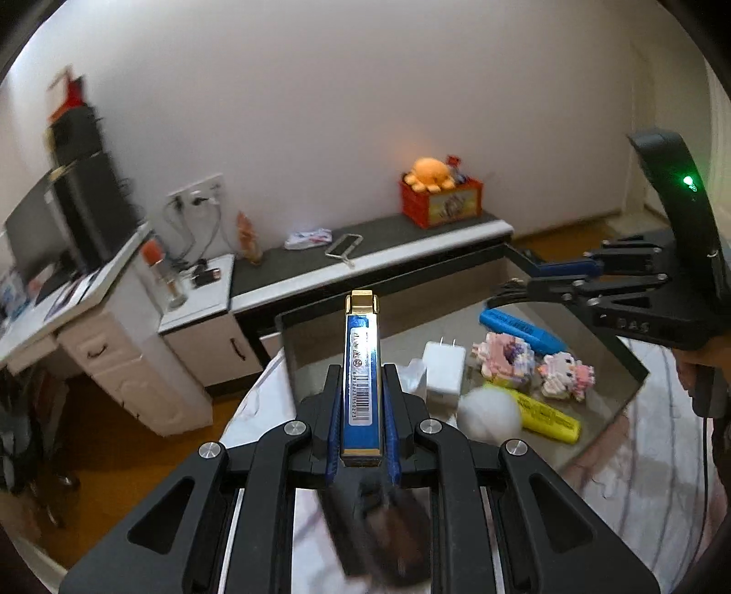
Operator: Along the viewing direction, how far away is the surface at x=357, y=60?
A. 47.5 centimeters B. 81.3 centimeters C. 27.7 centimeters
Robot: B
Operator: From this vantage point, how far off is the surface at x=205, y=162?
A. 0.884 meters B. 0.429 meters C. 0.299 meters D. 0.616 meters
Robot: A
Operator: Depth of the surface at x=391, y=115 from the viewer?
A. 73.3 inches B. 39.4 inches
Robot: B
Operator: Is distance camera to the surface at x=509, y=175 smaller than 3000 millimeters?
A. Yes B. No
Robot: A
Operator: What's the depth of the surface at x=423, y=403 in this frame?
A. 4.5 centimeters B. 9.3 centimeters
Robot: B
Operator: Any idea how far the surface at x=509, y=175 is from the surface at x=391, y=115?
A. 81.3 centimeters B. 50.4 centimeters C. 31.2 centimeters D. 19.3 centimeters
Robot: A
